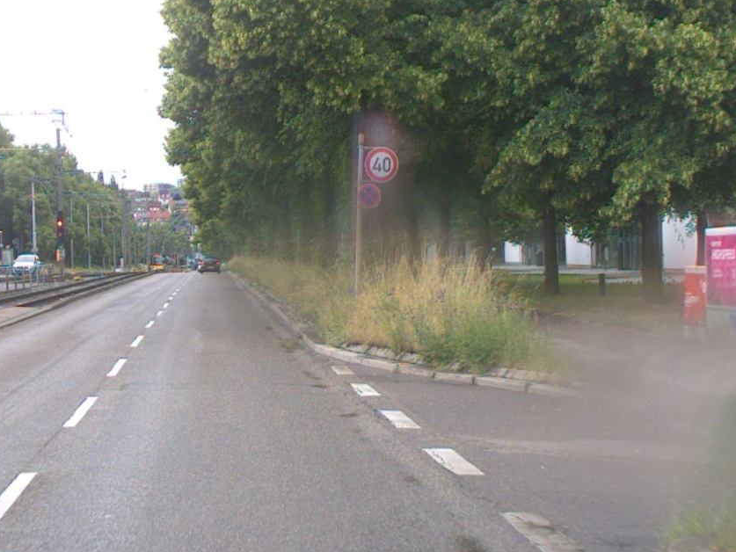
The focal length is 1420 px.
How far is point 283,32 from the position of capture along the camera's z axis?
27394 mm

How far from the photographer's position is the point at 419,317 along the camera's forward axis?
64.3 feet

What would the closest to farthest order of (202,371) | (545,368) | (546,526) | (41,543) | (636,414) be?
(41,543)
(546,526)
(636,414)
(545,368)
(202,371)

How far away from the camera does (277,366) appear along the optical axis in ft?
66.9

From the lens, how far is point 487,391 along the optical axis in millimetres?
16841

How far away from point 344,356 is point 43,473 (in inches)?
477

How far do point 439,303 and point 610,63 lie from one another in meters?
9.84

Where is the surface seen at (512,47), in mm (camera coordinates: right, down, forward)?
(3079, -4668, 30722)

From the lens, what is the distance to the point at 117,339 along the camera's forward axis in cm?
2625

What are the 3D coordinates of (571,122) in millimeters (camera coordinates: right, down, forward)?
(4096, -2965, 29220)

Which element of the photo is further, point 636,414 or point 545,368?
point 545,368

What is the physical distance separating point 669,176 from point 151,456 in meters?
18.9

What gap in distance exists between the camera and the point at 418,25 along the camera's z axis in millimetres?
31130

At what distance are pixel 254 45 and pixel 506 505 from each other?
756 inches

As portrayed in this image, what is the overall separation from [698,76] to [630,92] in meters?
1.75

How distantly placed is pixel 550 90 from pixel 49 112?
35.9m

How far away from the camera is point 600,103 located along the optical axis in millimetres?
29260

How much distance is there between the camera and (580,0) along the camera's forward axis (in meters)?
29.3

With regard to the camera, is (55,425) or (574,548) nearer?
(574,548)

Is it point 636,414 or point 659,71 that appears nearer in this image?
point 636,414

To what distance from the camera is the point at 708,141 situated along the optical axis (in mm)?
28974

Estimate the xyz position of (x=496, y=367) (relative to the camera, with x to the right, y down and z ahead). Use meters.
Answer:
(1.61, 1.10, 18.18)

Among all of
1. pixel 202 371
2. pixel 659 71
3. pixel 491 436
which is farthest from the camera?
pixel 659 71
